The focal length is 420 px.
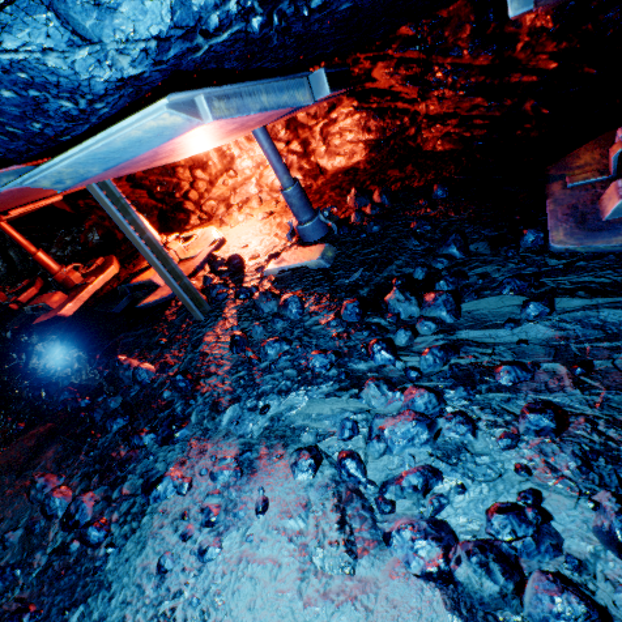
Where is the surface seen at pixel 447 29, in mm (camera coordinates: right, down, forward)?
(1620, -3325, 5347)

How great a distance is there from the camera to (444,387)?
288 centimetres

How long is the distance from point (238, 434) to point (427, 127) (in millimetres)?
4946

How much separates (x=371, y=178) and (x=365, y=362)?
3.61 m

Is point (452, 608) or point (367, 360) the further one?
point (367, 360)

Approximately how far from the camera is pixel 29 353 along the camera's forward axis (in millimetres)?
6714

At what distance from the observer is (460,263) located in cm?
397

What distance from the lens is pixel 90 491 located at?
3.33 meters

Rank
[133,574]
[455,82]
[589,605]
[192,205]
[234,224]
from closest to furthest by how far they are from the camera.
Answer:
[589,605] → [133,574] → [455,82] → [234,224] → [192,205]

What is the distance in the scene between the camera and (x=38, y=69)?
2.02 metres

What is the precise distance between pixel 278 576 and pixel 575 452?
5.74 feet

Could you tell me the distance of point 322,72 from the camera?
372cm

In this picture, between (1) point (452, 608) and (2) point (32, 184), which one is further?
(2) point (32, 184)

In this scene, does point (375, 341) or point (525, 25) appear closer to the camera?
point (375, 341)

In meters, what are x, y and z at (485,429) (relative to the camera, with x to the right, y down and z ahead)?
(1.07, 0.74, 2.54)

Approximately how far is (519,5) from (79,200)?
891 centimetres

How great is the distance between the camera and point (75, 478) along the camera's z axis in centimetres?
361

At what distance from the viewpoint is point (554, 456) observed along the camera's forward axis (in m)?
2.23

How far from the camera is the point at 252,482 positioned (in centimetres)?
282

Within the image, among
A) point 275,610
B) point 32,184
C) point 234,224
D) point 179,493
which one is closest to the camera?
point 275,610

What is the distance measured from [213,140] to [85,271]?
595 cm

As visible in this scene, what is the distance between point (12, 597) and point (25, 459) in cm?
171

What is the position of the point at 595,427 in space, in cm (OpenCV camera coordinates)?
(155, 65, 227)
